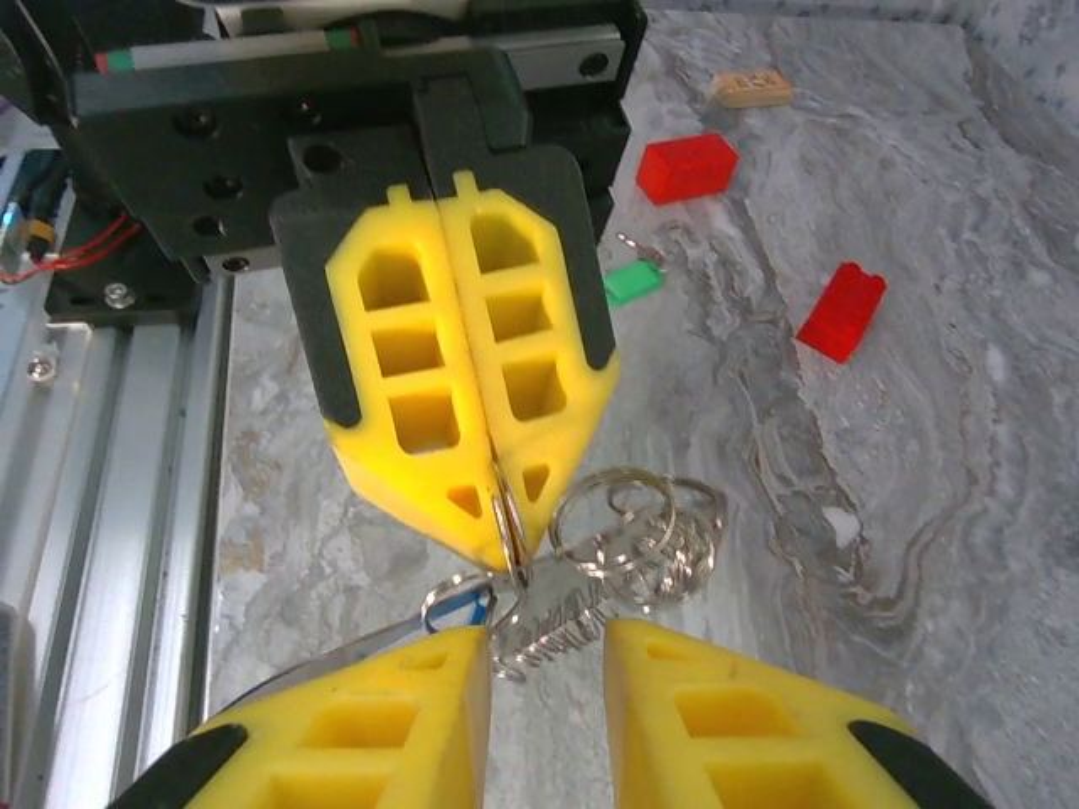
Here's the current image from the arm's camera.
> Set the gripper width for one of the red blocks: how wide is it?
approx. 4.0 cm
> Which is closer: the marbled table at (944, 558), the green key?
the marbled table
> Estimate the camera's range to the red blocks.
approx. 43.2 cm
